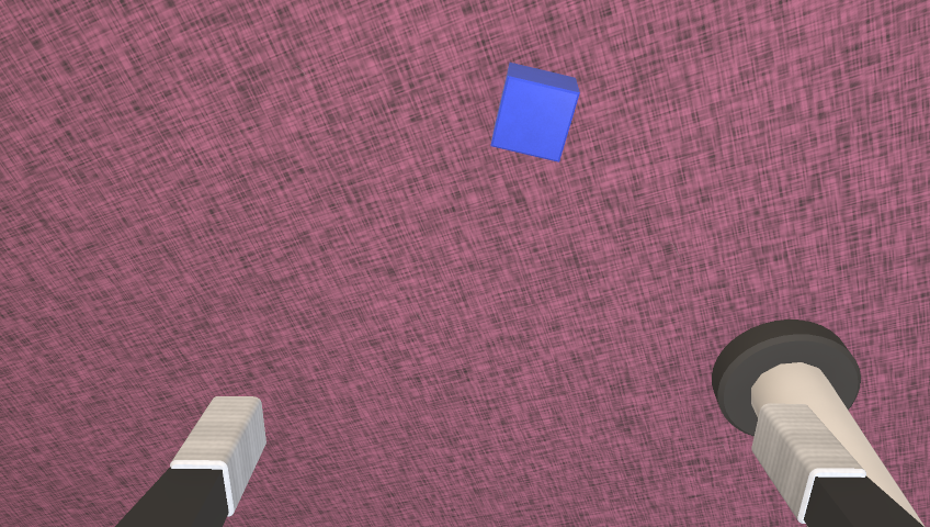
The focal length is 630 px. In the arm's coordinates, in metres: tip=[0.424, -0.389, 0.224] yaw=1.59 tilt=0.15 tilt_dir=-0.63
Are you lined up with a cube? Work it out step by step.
Cube: pixel (535, 112)
Spot straight below the gripper: (523, 109)
Offset right in the image ≈ 0.006 m
Offset up in the image ≈ -0.001 m
Image right, in the arm's axes = (cos(yaw), sin(yaw)) = (cos(1.59), sin(1.59)) = (-0.019, 1.000)
Image up, in the arm's axes = (-sin(yaw), cos(yaw)) = (-1.000, -0.019)
Move = offset right × image right + offset up × image up = 0.006 × (-0.019, 1.000) + (-0.001) × (-1.000, -0.019) = (0.001, 0.006) m
New position = tip + move = (0.424, -0.389) + (0.001, 0.006) = (0.425, -0.383) m
Distance to move = √(0.001² + 0.006²) = 0.006 m
Lined up (within 0.02 m)? 0.006 < 0.02, so yes
